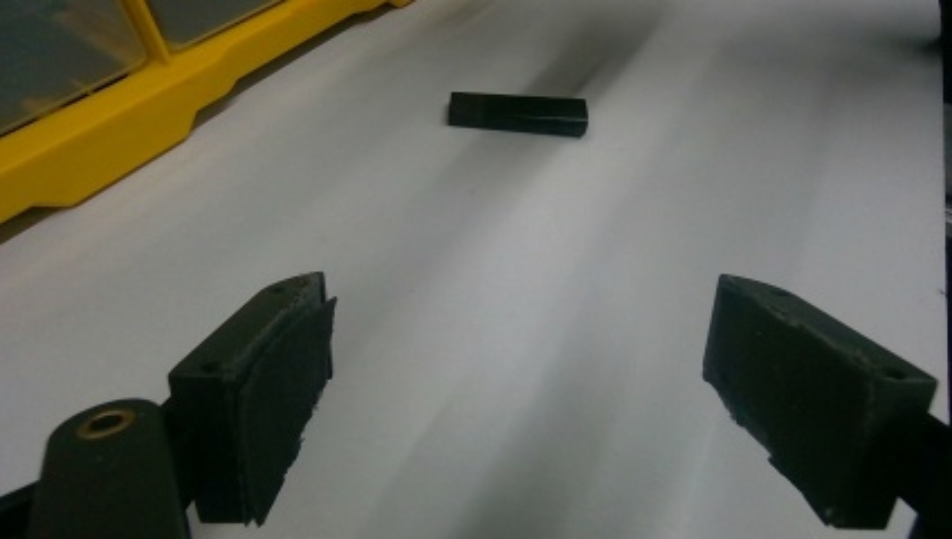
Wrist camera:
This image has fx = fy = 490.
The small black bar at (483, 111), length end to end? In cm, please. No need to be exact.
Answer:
Around 6 cm long.
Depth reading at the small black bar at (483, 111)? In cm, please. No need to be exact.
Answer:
About 21 cm from the camera.
